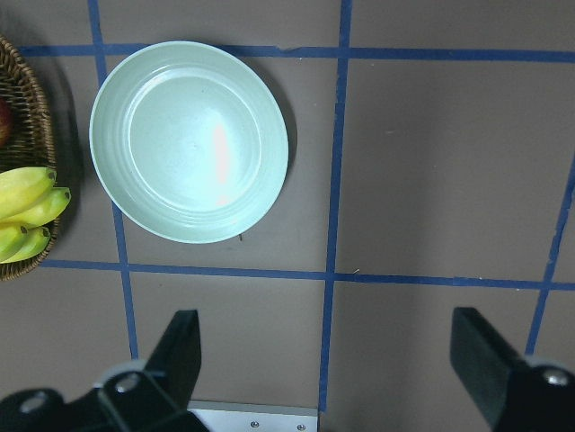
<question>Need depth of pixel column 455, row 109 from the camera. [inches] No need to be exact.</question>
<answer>16 inches.</answer>
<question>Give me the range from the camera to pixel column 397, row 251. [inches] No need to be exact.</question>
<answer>18 inches.</answer>
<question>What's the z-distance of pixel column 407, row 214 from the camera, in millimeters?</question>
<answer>447 millimeters.</answer>
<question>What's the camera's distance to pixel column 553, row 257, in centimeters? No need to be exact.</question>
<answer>45 centimeters.</answer>
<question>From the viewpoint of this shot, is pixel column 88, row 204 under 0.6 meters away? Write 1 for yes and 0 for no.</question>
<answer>1</answer>
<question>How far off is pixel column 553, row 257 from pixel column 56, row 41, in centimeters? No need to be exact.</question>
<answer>56 centimeters.</answer>
